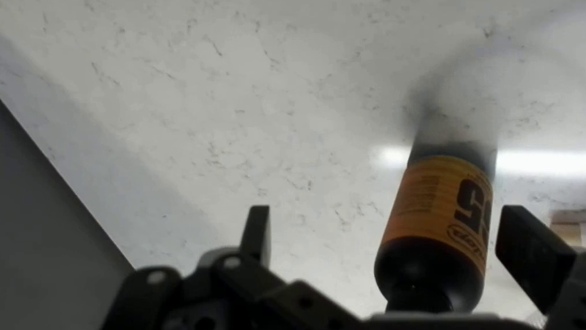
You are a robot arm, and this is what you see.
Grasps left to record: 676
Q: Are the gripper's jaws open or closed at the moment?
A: Open, spread apart
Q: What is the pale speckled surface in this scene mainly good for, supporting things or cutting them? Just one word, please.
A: Supporting
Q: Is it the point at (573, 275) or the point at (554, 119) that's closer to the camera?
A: The point at (573, 275)
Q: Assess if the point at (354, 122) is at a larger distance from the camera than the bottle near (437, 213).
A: Yes
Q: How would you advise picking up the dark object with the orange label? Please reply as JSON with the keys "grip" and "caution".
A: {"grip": "close the jaws gently around its labelled middle", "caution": "avoid squeezing too hard or knocking it over"}
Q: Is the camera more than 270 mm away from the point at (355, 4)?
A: No
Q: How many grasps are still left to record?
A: There are 676 grasps left to record.
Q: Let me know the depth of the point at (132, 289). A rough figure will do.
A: 103 mm
